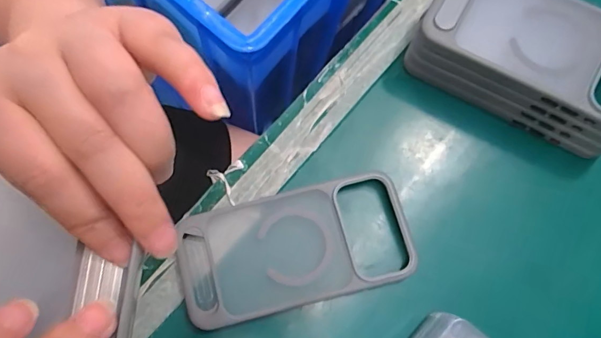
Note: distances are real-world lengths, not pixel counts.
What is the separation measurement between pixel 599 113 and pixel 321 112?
18.7cm

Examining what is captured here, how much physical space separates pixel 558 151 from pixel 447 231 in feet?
0.350

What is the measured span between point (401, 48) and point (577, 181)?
0.557ft

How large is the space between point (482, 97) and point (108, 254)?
0.977 ft

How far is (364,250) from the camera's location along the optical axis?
0.316 meters

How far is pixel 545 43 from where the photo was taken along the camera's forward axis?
0.315 meters

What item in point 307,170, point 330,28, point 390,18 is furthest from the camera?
point 330,28

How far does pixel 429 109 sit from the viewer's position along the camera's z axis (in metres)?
0.354

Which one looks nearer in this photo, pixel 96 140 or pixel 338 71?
pixel 96 140

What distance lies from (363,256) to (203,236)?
11.9cm

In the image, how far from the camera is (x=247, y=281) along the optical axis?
29.8 centimetres

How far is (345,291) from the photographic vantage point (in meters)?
0.298

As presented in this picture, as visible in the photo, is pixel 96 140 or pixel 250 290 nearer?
pixel 96 140

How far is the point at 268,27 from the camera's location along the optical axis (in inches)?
15.03

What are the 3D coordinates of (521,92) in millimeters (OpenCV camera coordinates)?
(155, -53, 315)

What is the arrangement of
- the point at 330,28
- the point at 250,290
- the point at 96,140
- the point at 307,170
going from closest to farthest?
the point at 96,140, the point at 250,290, the point at 307,170, the point at 330,28

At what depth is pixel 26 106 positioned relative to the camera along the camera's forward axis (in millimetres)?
135

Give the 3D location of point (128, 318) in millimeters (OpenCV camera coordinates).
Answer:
(-62, 54, 146)

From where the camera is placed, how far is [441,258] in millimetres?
320

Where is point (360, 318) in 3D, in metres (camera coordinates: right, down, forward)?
(0.042, 0.107, 0.301)

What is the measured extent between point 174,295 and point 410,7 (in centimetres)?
30.9

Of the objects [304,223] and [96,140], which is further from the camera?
[304,223]

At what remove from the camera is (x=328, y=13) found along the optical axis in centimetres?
50.5
